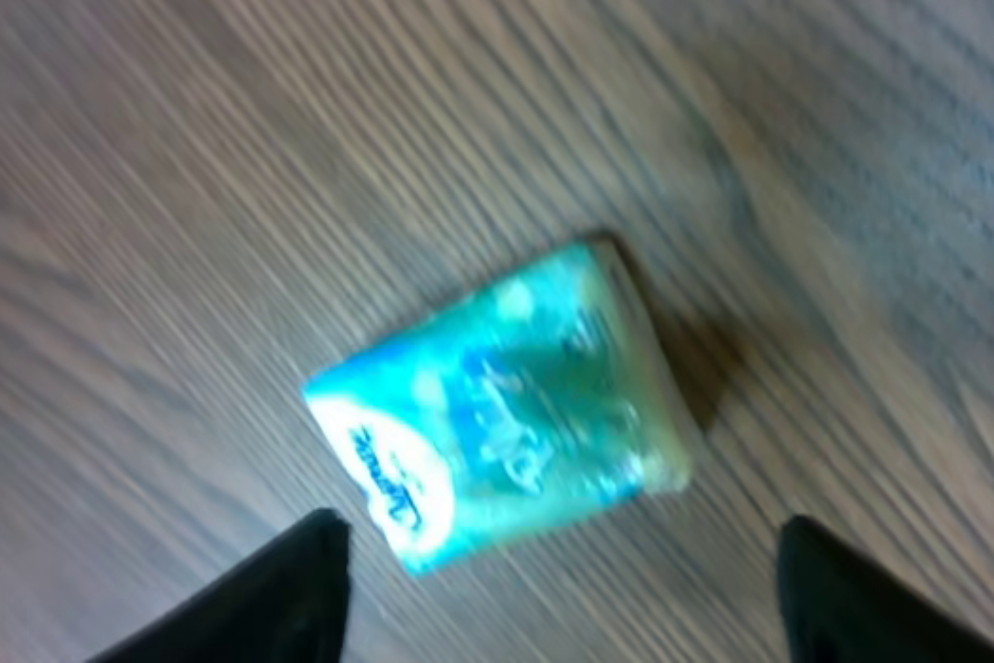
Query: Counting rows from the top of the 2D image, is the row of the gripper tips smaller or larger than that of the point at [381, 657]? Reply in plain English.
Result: The row number is smaller for the gripper tips.
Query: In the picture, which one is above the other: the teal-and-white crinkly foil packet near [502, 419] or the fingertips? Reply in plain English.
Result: The teal-and-white crinkly foil packet near [502, 419] appears above the fingertips in the picture.
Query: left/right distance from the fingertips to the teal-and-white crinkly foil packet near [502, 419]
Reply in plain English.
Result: 1.5 cm left.
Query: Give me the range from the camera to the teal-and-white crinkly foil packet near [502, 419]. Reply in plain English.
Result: Roughly 11.9 cm.
